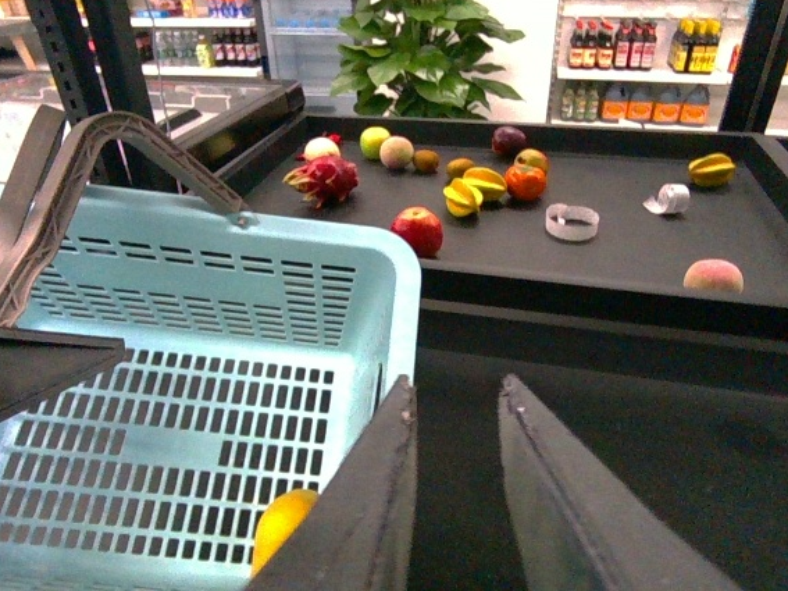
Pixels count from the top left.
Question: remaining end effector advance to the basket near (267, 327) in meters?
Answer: Approximately 0.31 m.

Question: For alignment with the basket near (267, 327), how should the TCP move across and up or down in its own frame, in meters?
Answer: Left: 0.12 m, down: 0.22 m.

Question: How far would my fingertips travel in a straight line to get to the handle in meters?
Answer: Approximately 0.23 m.

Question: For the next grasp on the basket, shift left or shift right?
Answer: Left.

